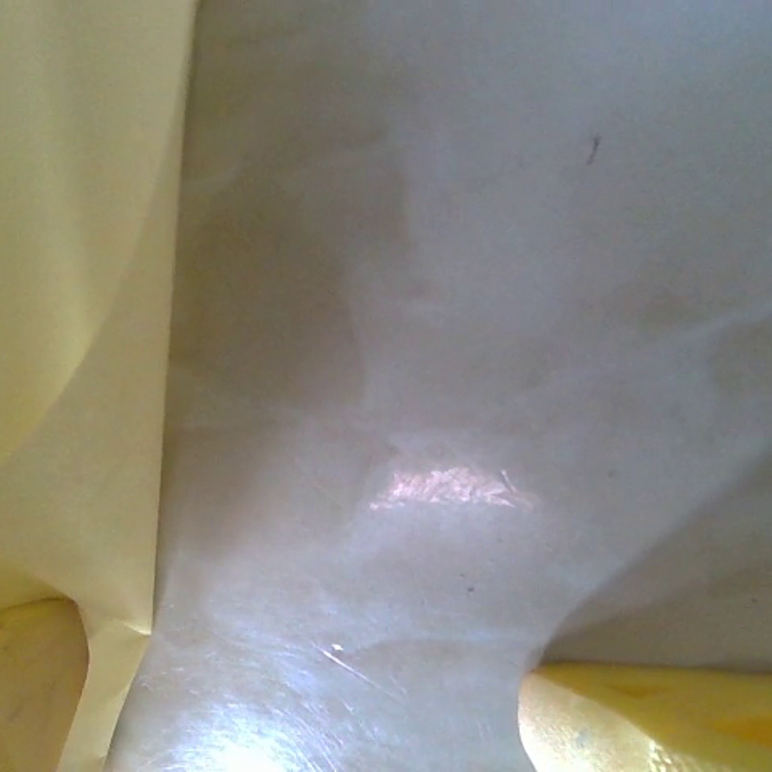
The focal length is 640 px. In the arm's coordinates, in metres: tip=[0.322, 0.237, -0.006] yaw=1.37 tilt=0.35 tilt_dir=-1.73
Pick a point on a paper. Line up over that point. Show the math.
Paper: at (18, 124)
Going straight down, the gripper lands at: (371, 631)
Error right in the image ≈ -0.036 m
Error up in the image ≈ 0.069 m
Image right, in the arm's axes = (cos(yaw), sin(yaw)) = (cos(1.37), sin(1.37)) = (0.199, 0.980)
Image up, in the arm's axes = (-sin(yaw), cos(yaw)) = (-0.980, 0.199)
Move = error right × image right + error up × image up = -0.036 × (0.199, 0.980) + 0.069 × (-0.980, 0.199) = (-0.075, -0.022) m
New position = tip + move = (0.322, 0.237) + (-0.075, -0.022) = (0.247, 0.215) m
Length of the move = √((-0.075)² + (-0.022)²) = 0.078 m
Lined up to begin with (within 0.02 m)? 0.078 ≥ 0.02, so no
